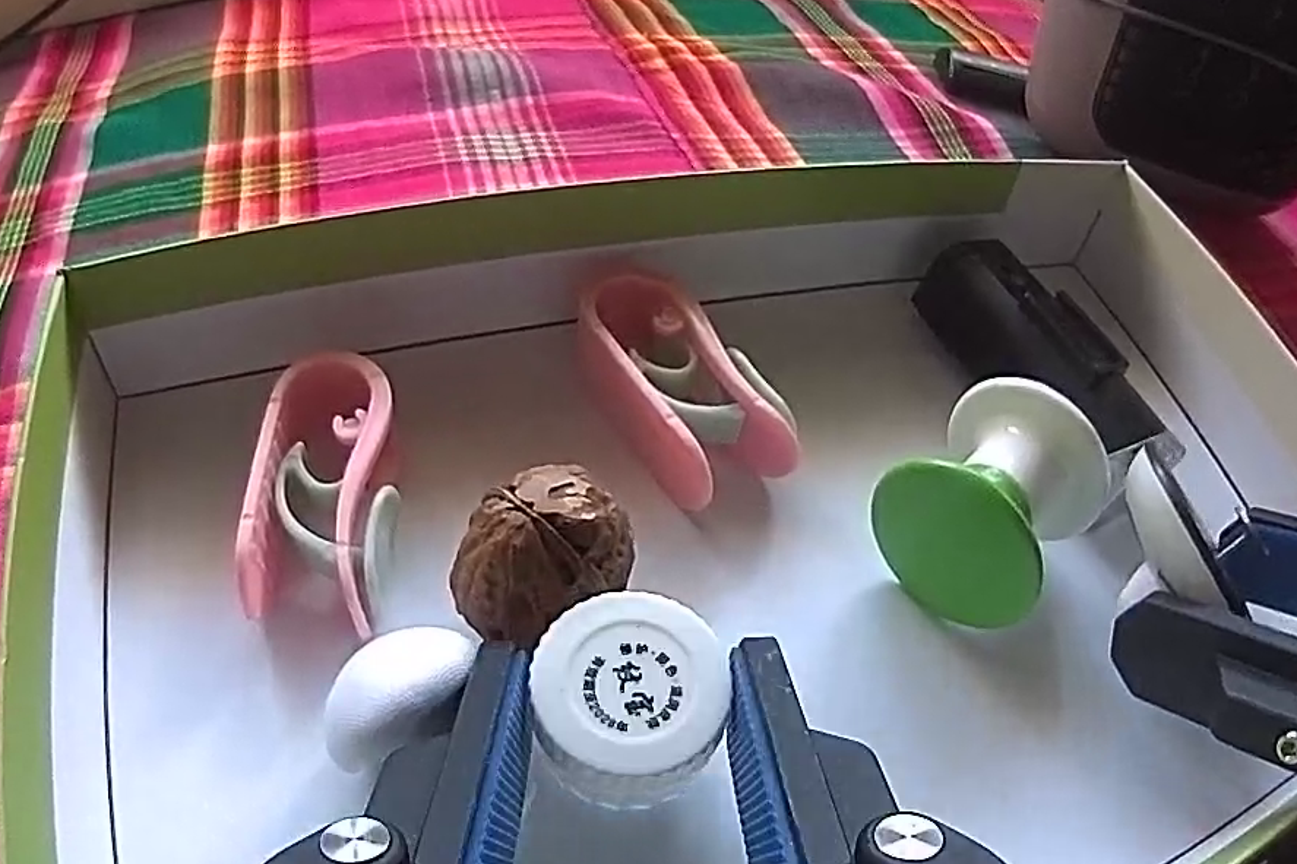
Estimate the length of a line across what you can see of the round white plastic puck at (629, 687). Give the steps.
Physical size: about 2.9 cm
Opposite edges: (629, 591), (629, 807)
Apparent size = 807 - 591 = 216 px
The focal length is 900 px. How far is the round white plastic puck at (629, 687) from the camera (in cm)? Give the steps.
Distance = focal length * physical size / apparent size = 900 * 2.9 / 216 = 12.1 cm
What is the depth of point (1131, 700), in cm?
14.3
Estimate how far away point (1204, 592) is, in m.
0.122
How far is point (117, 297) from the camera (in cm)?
14.4
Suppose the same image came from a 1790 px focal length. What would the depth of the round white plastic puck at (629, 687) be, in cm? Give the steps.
Distance = focal length * physical size / apparent size = 1790 * 2.9 / 216 = 24.0 cm
